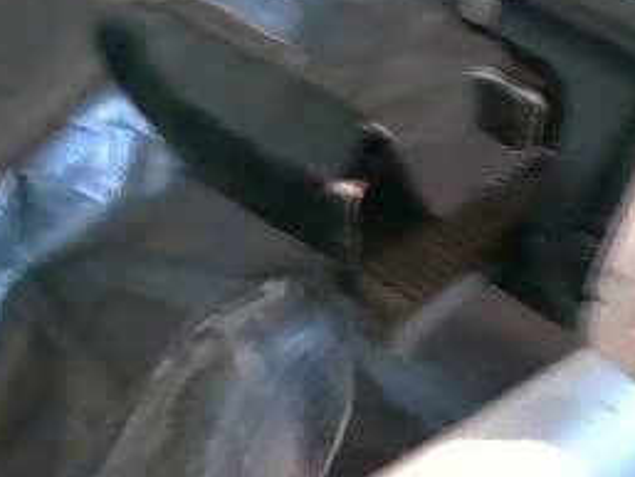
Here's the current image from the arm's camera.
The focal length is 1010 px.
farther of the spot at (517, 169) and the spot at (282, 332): the spot at (517, 169)
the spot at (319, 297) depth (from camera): 0.097 metres
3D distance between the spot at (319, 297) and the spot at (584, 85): 0.076 metres
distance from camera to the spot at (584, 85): 0.154 metres
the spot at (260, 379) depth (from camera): 0.080 metres
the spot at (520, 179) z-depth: 0.156 metres
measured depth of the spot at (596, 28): 0.154 metres
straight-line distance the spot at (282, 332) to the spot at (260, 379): 0.007 metres
